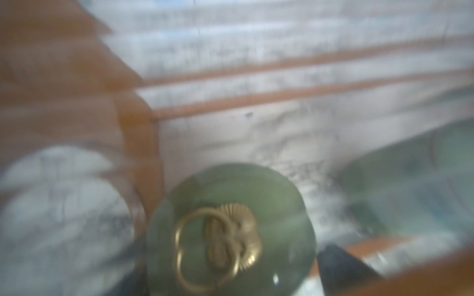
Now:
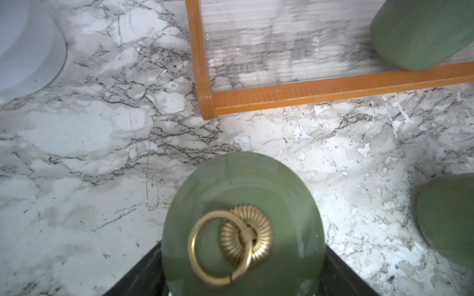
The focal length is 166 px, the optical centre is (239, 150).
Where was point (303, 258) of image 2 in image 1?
moved
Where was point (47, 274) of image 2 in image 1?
out of view
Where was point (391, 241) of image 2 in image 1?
out of view
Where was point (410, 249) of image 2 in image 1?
out of view
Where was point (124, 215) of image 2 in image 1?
out of view
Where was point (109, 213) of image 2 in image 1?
out of view
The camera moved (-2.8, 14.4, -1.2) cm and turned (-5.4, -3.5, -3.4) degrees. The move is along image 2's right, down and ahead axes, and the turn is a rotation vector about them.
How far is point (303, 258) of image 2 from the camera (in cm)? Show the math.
Match in image 1: it moved, so can't triangulate
Estimated depth: about 6.9 cm
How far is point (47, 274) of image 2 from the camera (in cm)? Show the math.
Match in image 1: out of view, so can't triangulate
Estimated depth: about 13.7 cm
